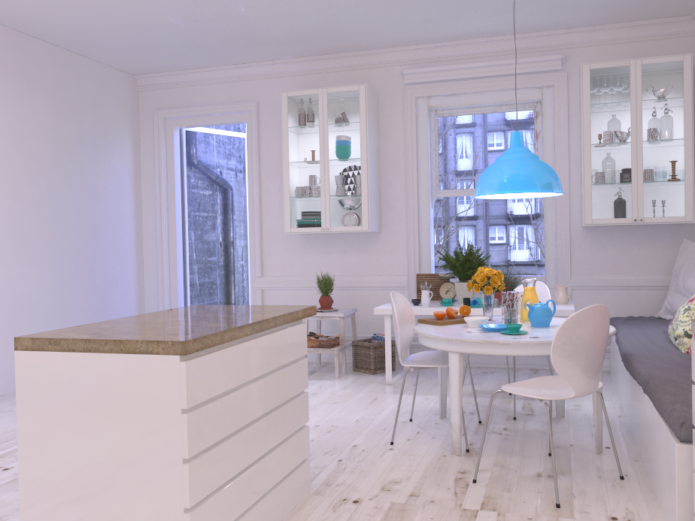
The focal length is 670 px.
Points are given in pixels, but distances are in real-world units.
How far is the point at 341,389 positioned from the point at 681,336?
2505 millimetres

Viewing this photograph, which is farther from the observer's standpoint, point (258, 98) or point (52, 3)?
point (258, 98)

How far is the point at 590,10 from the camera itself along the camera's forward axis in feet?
17.1

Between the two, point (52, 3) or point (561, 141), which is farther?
point (561, 141)

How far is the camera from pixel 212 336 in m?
2.24

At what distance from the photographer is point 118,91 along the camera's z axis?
6.72 metres

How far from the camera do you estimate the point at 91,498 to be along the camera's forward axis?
2201mm

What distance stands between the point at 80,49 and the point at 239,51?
142 centimetres

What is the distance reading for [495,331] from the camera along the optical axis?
3.66 meters

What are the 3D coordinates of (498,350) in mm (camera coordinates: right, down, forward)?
(763, 456, 3359)

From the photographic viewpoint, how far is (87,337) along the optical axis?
2.21 meters

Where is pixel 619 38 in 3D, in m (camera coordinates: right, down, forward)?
(2.30, -1.88, 5.58)

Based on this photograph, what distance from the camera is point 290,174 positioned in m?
6.12

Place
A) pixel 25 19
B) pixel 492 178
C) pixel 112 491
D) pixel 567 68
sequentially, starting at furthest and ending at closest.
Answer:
pixel 567 68
pixel 25 19
pixel 492 178
pixel 112 491

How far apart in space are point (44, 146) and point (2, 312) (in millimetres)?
1453

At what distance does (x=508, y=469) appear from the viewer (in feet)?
10.8

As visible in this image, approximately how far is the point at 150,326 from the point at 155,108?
5.01 metres

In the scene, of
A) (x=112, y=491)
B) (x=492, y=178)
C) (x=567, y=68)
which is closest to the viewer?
(x=112, y=491)

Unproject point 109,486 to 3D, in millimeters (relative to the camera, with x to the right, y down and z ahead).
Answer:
(-769, 729, 2178)

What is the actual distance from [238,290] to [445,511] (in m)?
5.25

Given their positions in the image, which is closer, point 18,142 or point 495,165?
point 495,165

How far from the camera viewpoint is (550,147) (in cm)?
583

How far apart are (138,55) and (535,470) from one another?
5071 mm
